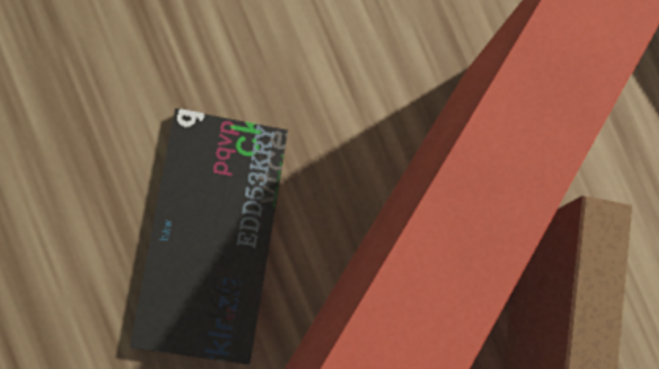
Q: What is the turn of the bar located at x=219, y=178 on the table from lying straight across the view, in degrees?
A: 81 degrees
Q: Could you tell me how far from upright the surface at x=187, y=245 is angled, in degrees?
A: 90 degrees
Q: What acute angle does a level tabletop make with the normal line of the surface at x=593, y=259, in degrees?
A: 90 degrees
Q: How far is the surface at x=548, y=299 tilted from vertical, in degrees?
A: 0 degrees
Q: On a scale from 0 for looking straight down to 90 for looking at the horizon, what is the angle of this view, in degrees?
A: 16 degrees
